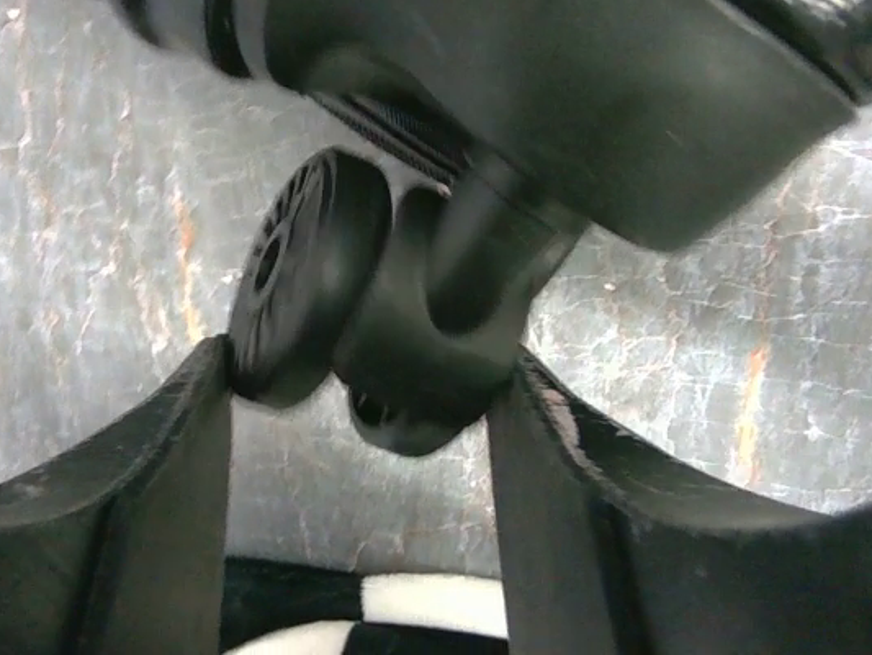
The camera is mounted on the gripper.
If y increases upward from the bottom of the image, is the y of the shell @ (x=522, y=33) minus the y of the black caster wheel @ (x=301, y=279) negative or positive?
positive
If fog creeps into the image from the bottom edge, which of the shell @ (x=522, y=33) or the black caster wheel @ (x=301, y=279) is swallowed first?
the black caster wheel
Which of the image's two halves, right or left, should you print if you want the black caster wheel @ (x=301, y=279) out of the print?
right
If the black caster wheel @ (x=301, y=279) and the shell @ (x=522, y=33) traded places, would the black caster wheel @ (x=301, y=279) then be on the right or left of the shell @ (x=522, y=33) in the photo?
right
